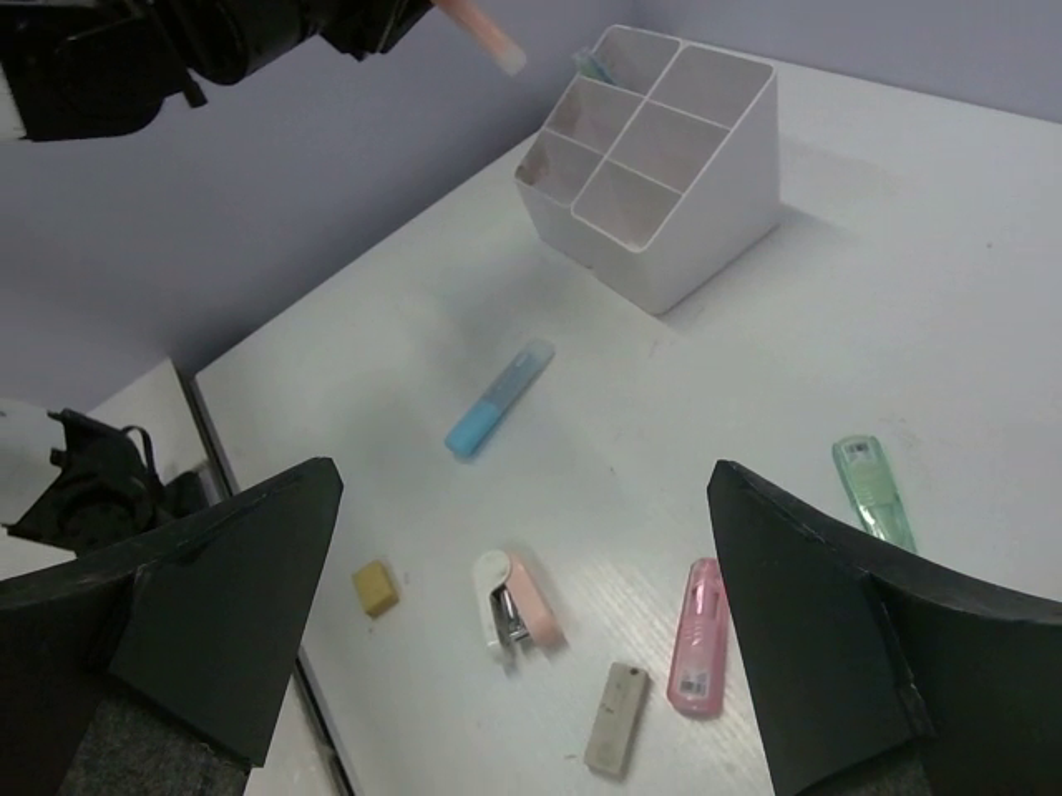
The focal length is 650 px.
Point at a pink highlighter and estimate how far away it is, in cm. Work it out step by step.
Position in the image: (699, 662)
Opposite edges: (693, 715), (708, 560)
Size in pixels = sqrt((708 - 693)^2 + (715 - 560)^2) = 156 px
Real size ≈ 8.5 cm
Distance = focal length * real size / size in pixels = 650 * 8.5 / 156 = 35.4 cm
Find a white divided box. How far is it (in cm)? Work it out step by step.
Position in the image: (647, 178)
Opposite edges: (594, 271), (739, 57)
Size in pixels = sqrt((739 - 594)^2 + (271 - 57)^2) = 258 px
Real size ≈ 19.3 cm
Distance = focal length * real size / size in pixels = 650 * 19.3 / 258 = 48.6 cm
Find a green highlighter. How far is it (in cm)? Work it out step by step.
Position in the image: (860, 460)
Opposite edges: (853, 505), (897, 489)
Size in pixels = sqrt((897 - 853)^2 + (505 - 489)^2) = 47 px
Real size ≈ 2.5 cm
Distance = focal length * real size / size in pixels = 650 * 2.5 / 47 = 34.6 cm
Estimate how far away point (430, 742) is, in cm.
37.5
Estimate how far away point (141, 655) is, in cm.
7.9
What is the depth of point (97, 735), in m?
0.072
